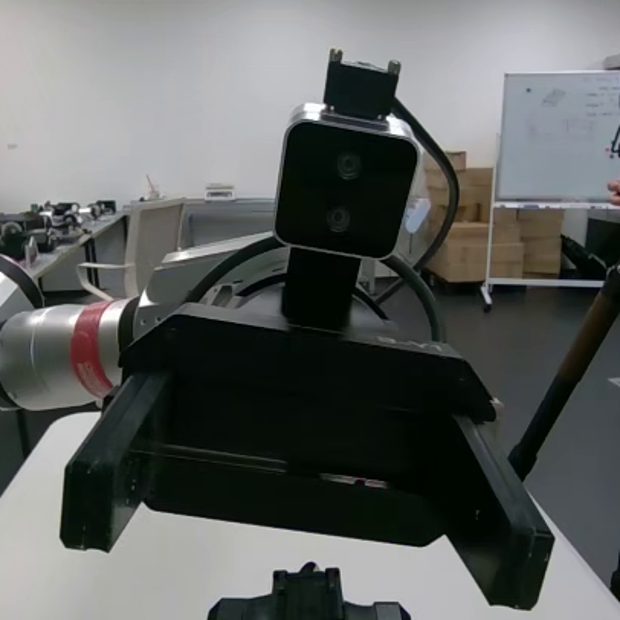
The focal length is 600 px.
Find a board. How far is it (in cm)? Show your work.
Location: (547, 135)
Opposite edges: (558, 72), (558, 200)
Span in the image = 200 − 72 = 128 px
Actual span ≈ 89.5 cm
Depth = focal length × actual span / span in the image = 600 × 89.5 / 128 = 419.5 cm
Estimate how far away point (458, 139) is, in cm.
508.6
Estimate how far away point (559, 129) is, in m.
4.297
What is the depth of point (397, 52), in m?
4.862
